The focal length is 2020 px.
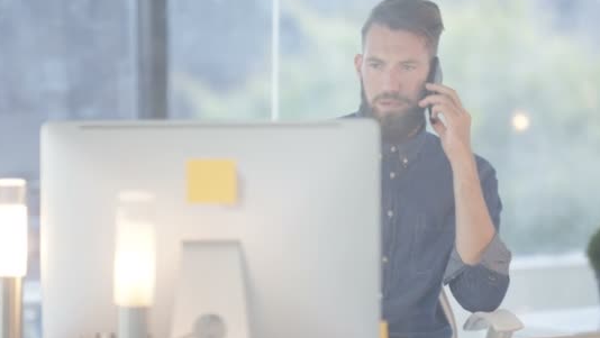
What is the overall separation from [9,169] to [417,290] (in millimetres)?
2243

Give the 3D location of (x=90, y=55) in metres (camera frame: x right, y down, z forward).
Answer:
(-0.89, -0.48, 8.58)

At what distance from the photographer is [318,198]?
11.1ft

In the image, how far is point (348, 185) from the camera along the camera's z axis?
3403 millimetres

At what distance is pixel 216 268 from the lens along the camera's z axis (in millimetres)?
3349

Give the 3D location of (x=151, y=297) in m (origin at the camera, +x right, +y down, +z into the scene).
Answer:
(-0.24, 0.20, 3.23)

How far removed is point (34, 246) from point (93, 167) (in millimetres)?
4667

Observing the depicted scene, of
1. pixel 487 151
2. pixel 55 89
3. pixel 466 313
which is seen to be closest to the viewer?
pixel 466 313

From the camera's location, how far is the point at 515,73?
404 inches

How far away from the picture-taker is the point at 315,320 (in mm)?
3411

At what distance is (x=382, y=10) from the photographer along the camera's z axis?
7.39m

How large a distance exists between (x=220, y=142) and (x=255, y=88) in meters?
5.68

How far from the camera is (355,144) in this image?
342cm

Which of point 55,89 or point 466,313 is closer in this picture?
point 466,313

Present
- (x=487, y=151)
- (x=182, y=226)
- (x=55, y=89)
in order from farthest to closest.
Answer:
(x=487, y=151) → (x=55, y=89) → (x=182, y=226)

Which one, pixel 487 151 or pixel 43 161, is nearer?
pixel 43 161

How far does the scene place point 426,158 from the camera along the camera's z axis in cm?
707

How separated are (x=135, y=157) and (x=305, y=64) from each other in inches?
231

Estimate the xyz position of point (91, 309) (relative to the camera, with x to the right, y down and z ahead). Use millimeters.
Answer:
(-353, 238, 3422)

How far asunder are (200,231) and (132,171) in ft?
0.52

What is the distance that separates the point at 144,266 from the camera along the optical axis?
3.17m

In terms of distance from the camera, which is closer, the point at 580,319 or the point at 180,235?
the point at 180,235

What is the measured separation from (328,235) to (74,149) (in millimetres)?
459
